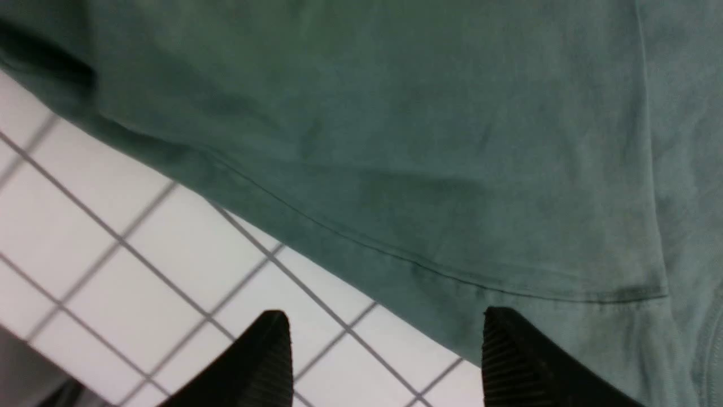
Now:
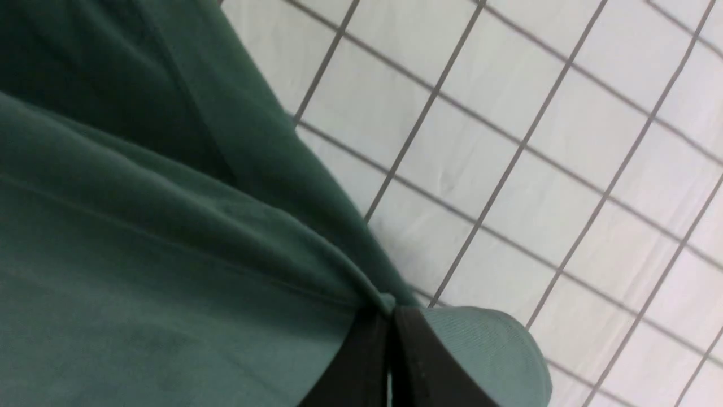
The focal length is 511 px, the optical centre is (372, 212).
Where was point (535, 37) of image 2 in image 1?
out of view
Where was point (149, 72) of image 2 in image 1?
out of view
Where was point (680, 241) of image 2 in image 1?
out of view
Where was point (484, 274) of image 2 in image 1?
out of view
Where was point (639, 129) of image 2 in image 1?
out of view
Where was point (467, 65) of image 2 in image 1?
out of view
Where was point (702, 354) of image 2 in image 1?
out of view
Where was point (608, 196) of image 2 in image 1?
out of view
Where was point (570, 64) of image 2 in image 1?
out of view
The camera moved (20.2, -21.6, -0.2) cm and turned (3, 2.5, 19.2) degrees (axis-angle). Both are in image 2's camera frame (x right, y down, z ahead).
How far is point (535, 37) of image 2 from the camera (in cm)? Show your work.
Match in image 1: out of view, so can't triangulate
Depth ≈ 22.6 cm
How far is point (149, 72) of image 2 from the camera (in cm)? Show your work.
Match in image 1: out of view, so can't triangulate
Depth ≈ 19.2 cm
